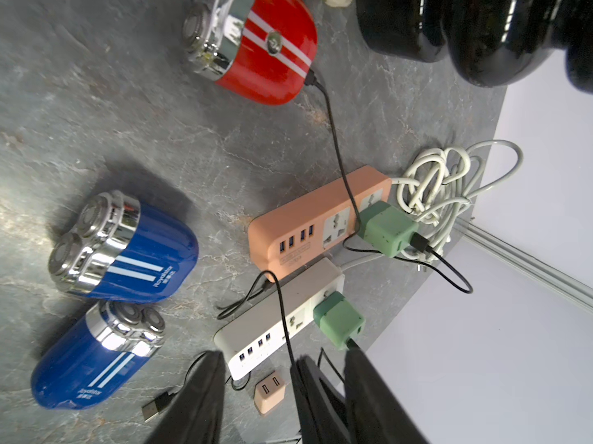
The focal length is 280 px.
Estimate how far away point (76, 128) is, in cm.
13.3
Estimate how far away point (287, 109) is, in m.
0.203
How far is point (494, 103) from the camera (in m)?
0.449
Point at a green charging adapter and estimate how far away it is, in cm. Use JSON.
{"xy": [339, 320], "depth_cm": 30.7}
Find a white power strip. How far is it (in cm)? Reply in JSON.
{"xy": [249, 339], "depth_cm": 27.3}
